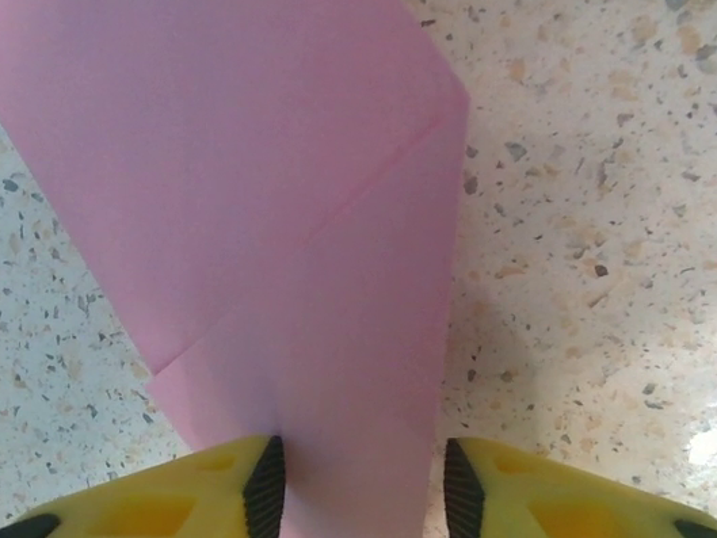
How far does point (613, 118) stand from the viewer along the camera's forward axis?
8.8 centimetres

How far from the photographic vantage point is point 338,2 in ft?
0.326

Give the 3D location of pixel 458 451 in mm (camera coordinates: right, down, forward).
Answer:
(16, 28, 82)

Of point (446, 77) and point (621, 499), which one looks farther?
point (446, 77)

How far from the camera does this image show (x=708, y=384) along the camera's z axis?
0.290 ft

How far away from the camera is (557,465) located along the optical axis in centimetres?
7.6

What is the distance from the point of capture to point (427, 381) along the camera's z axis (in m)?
0.104

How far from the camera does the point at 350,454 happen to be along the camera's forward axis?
0.360ft

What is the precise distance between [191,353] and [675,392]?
9.8 centimetres

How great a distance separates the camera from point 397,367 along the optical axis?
0.105m

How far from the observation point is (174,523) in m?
0.071

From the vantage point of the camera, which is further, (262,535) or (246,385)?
(246,385)

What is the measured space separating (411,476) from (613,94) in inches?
3.17

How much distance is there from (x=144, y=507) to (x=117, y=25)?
0.100 meters

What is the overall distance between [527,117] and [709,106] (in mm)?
28

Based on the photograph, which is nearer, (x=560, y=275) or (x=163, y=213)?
(x=560, y=275)

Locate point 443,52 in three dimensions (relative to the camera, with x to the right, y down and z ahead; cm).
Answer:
(1.5, -3.9, 9.6)
